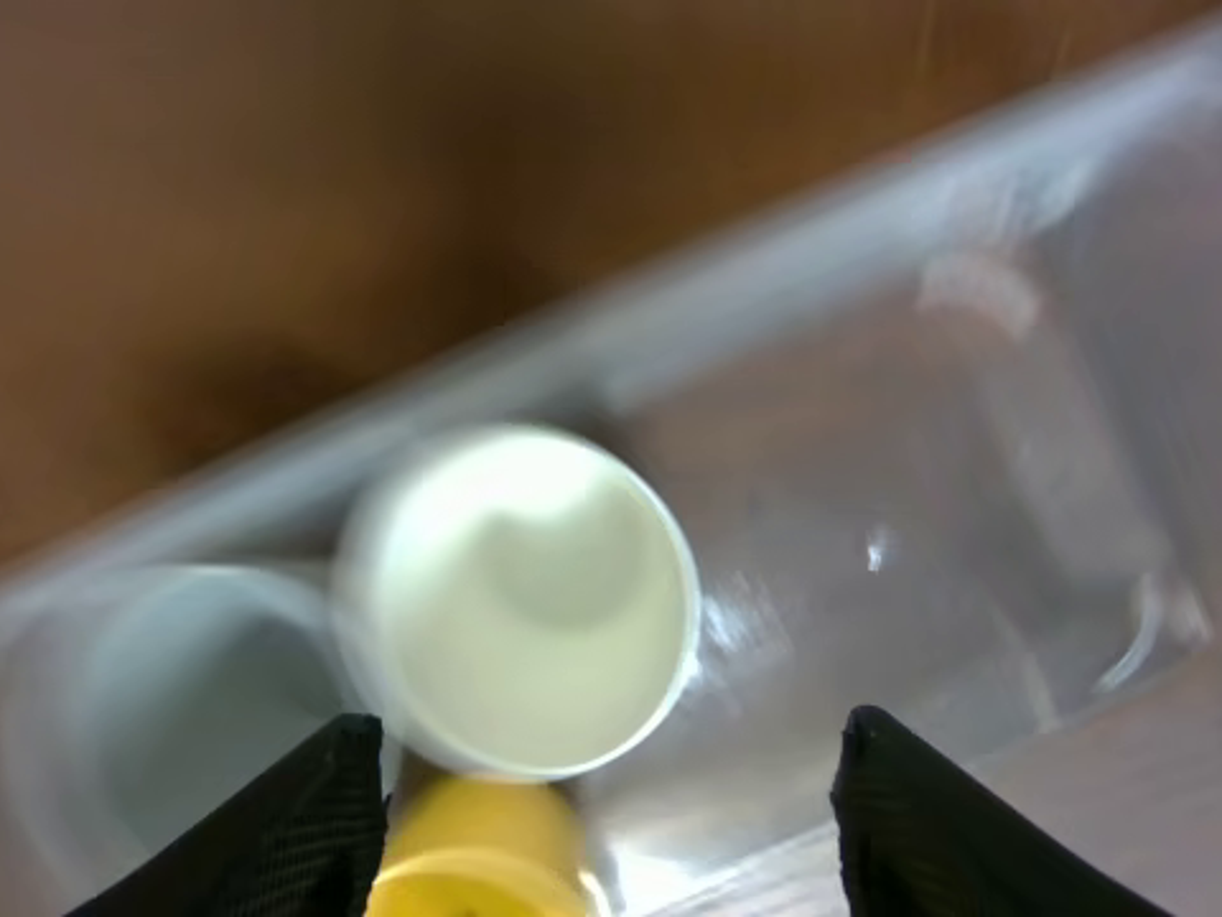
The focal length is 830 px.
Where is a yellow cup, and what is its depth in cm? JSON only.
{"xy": [479, 862], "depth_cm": 19.4}
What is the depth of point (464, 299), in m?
0.280
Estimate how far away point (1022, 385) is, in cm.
27.8
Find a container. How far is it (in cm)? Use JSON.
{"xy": [996, 398], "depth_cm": 27.8}
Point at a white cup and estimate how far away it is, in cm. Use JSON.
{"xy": [515, 559], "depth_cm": 20.2}
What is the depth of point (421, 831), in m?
0.213
